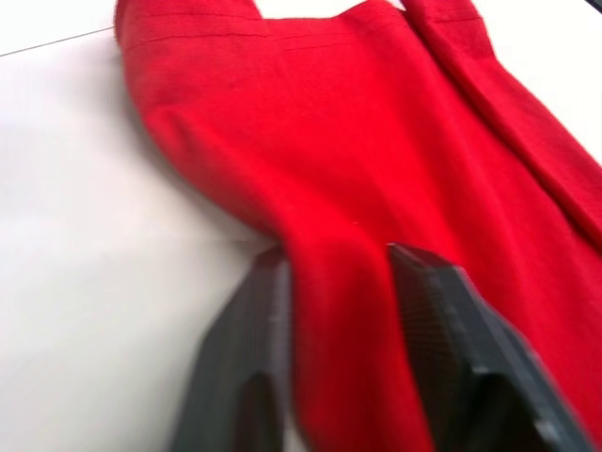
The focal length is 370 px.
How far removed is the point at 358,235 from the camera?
0.11 metres

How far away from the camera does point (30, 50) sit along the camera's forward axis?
123 mm

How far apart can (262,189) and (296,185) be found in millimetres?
16

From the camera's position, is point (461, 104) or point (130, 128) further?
point (461, 104)

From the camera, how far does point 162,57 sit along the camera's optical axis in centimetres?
11.5

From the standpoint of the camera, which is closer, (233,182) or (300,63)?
(233,182)

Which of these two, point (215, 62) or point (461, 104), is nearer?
point (215, 62)

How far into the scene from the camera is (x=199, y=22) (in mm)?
128

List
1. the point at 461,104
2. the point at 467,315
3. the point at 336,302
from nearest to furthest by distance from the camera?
the point at 467,315, the point at 336,302, the point at 461,104

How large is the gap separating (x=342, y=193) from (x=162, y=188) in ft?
0.18

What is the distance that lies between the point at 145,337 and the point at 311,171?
0.07 metres

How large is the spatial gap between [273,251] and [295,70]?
89mm

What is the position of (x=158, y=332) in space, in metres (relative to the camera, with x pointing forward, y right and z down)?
(0.091, -0.035, 0.027)

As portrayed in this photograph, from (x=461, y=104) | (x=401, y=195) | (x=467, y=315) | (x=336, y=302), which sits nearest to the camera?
(x=467, y=315)

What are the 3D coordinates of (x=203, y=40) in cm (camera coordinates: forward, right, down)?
(12.5, -3.3, -6.3)

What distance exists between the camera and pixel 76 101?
0.12 meters

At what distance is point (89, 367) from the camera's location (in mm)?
84

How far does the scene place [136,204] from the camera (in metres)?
0.11

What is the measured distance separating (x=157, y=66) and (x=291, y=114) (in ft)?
0.15

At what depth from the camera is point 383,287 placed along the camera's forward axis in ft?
0.32

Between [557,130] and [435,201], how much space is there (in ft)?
0.30

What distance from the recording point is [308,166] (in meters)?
0.12

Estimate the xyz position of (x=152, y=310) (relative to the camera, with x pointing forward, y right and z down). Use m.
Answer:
(0.093, -0.038, 0.021)
